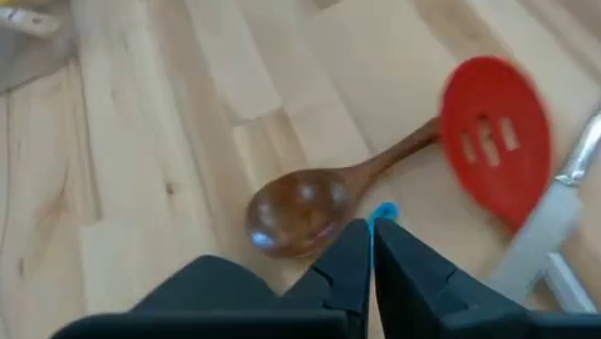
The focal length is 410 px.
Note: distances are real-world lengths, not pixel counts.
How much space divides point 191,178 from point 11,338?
155mm

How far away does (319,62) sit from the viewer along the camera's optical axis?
1.097ft

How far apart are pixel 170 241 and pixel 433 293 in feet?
0.840

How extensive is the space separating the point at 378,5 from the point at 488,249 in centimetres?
22.5

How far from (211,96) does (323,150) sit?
0.364ft

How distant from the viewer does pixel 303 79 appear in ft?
1.081

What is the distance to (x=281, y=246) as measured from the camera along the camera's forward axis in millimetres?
247

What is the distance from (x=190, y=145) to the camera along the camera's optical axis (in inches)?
12.82

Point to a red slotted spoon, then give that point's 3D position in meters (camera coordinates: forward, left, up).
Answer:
(497, 150), at (0.251, -0.127, 0.013)

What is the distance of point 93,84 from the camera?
1.242 feet

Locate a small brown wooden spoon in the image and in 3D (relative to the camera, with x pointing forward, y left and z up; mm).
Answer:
[296, 206], at (254, 2, -23)

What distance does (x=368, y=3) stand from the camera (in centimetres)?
35.1

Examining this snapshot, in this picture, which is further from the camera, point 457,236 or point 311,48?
point 311,48

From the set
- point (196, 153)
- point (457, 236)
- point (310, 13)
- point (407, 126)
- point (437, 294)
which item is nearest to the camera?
point (437, 294)

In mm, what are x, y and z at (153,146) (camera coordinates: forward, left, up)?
(333, 115, 19)

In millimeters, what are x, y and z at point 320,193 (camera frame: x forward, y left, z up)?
(257, -13, -15)

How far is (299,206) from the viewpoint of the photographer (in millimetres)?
254

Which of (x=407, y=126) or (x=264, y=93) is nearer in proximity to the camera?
(x=407, y=126)

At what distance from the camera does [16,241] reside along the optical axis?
321 mm
